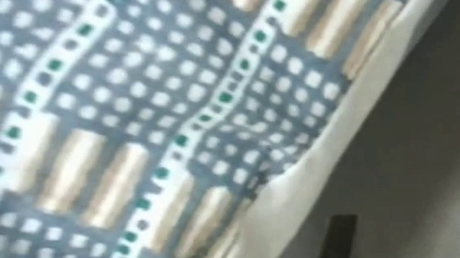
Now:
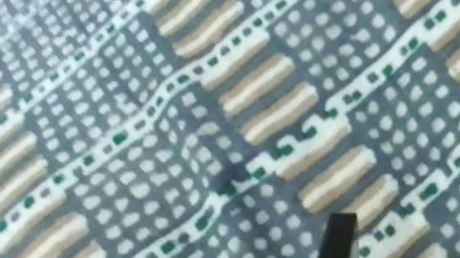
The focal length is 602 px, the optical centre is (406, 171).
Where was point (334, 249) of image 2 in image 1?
on the gripper
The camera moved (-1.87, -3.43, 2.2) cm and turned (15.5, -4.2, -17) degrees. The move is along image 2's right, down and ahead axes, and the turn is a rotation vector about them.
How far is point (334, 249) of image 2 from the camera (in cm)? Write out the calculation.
Same point in image 1: it moves with the camera, so can't triangulate
Depth ~ 13.7 cm
